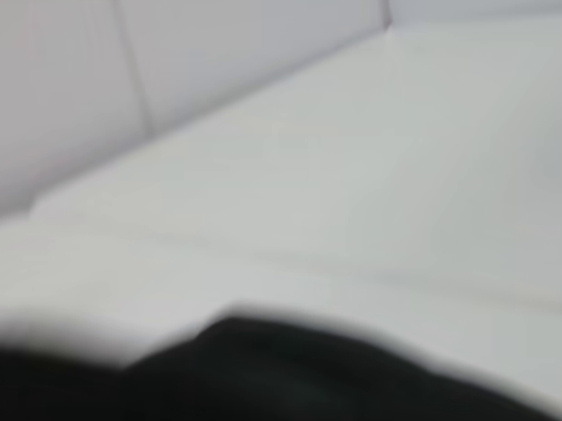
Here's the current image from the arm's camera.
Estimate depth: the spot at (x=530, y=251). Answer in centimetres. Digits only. 48.6
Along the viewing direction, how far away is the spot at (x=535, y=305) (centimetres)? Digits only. 42.8
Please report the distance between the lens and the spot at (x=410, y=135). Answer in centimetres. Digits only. 76.4
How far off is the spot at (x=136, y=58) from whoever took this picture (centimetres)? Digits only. 89.5
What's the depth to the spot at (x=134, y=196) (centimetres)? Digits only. 79.1
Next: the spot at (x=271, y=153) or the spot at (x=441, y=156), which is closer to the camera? spot at (x=441, y=156)
